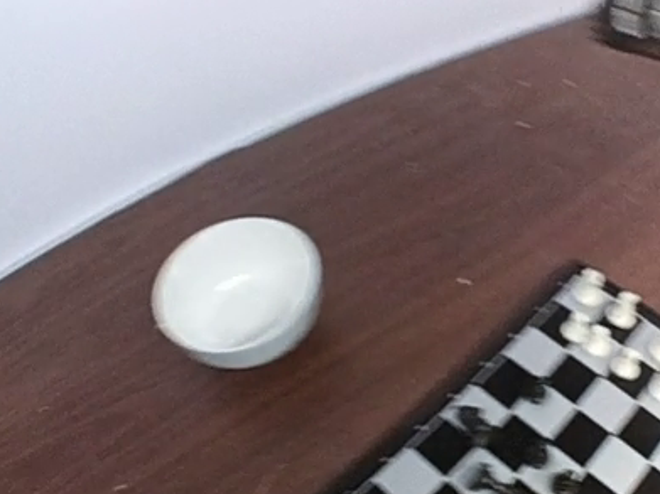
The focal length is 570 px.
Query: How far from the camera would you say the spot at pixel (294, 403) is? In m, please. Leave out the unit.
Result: 0.397
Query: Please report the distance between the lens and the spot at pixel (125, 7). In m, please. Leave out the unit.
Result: 0.488
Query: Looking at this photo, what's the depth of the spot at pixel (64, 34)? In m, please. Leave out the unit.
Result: 0.471
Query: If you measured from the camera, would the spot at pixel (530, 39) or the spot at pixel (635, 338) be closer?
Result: spot at pixel (635, 338)
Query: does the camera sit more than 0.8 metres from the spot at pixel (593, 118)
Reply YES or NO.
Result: NO.
